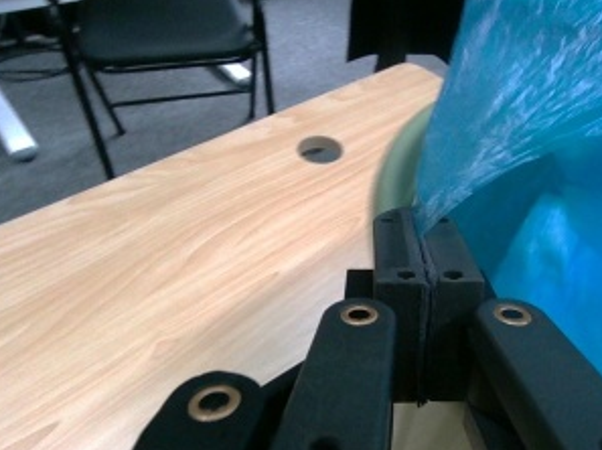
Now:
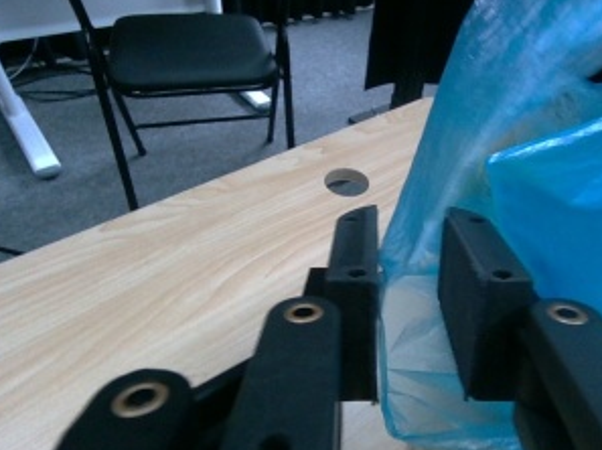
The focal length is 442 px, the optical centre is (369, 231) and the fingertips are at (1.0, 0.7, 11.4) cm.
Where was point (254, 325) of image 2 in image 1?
[226, 291]
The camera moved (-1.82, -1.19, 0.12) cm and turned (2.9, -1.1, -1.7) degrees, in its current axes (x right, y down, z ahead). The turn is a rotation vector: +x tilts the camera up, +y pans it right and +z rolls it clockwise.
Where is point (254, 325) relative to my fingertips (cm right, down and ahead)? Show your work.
In image 1: (226, 291)
Lens distortion: small
With the camera's turn undone = (226, 291) rotated by (-2.9, 1.1, 1.7) degrees = (232, 309)
Shift in x = 232 - 254 = -22 px
Pixels from centre = 232 - 369 = -137 px
Depth = (focal length * move right - pixels from centre * move ahead) / shift = (442 * (-1.82) - (-137) * 0.12) / (-22) = (-804.44 - (-16.44)) / (-22) = -788 / (-22) = 35.8 cm
Right of the camera = (x - centre x) * depth / focal length = (254 - 369) * 35.8 / 442 = -9.3 cm
Down from the camera = (y - centre y) * depth / focal length = (325 - 231) * 35.8 / 442 = 7.6 cm
Offset = (right, down, depth) - fingertips = (-9.3, 7.6, 35.8) - (1.0, 0.7, 11.4) = (-10.3, 6.9, 24.4) cm
Is that point where the fingertips would close? no
